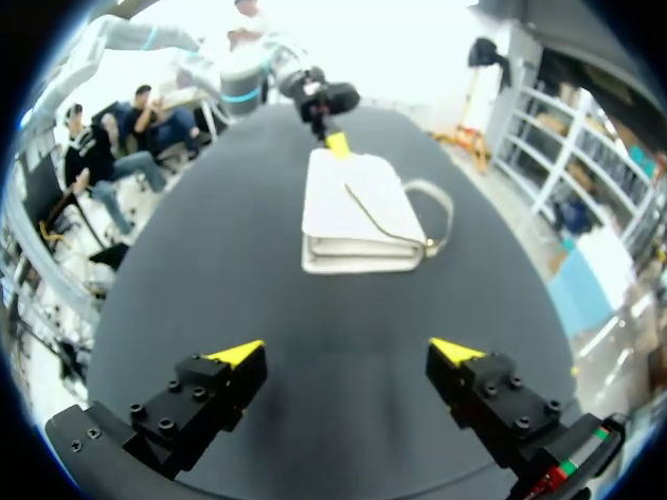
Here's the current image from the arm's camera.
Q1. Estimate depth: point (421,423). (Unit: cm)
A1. about 14.5cm

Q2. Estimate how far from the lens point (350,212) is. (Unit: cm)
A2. about 24.1cm

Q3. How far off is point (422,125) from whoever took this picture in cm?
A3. about 248.4cm

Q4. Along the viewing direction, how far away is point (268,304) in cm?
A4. about 22.0cm

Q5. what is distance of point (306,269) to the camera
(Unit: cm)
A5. about 25.3cm

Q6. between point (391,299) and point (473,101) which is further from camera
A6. point (473,101)

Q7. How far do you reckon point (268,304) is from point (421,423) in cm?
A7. about 19.0cm

